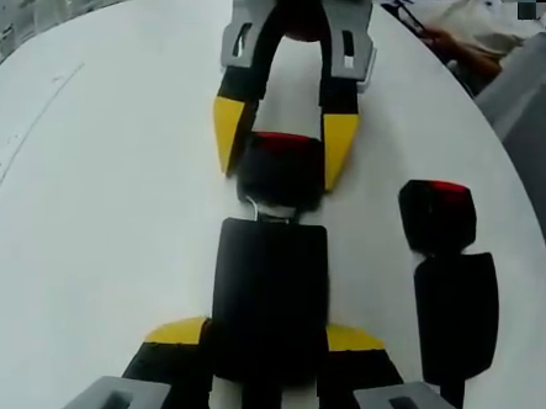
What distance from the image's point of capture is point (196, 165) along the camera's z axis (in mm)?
176

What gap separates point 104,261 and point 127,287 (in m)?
0.02

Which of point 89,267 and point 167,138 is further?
point 167,138

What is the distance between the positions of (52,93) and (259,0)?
0.977 ft

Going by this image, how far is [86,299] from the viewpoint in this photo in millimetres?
120

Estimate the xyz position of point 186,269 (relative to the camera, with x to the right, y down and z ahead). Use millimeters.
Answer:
(-48, 36, 138)

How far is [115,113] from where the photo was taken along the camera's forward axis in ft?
0.67

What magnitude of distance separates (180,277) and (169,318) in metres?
0.02

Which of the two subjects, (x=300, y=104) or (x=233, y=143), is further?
(x=300, y=104)

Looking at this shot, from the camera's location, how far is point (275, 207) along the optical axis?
6.10 inches

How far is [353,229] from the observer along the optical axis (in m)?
0.16

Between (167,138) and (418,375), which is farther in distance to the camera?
(167,138)

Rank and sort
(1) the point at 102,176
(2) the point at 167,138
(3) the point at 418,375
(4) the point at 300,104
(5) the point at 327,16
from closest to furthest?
(3) the point at 418,375
(5) the point at 327,16
(1) the point at 102,176
(2) the point at 167,138
(4) the point at 300,104

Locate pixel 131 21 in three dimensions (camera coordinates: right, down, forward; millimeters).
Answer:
(-268, -355, 359)

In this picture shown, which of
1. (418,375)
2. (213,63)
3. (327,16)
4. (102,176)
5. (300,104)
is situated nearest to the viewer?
(418,375)

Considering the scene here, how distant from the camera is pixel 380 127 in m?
0.21

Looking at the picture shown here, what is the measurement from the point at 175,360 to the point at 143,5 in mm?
680

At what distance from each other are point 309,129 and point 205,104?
9.4cm

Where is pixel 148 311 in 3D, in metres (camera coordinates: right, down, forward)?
(-0.067, 0.059, 0.123)

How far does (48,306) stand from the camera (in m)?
0.11

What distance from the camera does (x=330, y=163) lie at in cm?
15.7

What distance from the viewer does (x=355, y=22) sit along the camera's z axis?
13.4 centimetres

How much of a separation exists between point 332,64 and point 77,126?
23.4 cm
